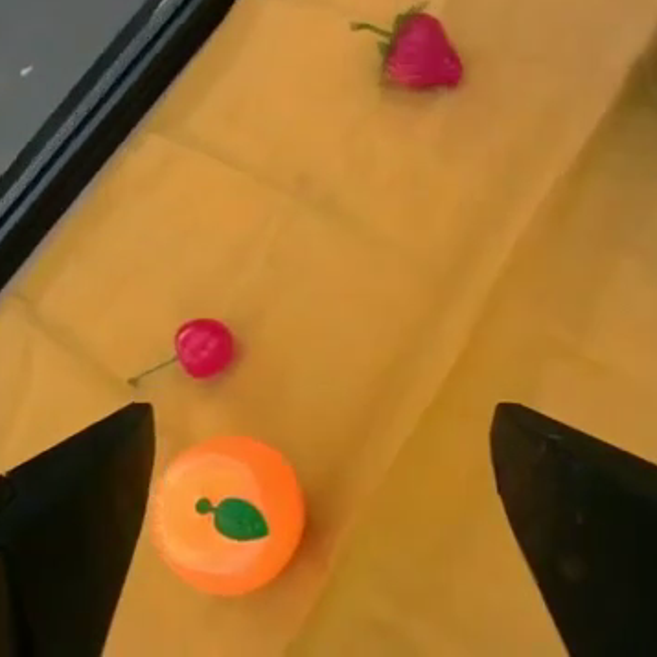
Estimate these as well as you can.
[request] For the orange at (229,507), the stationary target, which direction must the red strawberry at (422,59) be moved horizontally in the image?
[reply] Left.
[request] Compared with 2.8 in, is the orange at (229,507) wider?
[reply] No.
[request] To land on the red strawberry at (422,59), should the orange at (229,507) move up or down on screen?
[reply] Up.
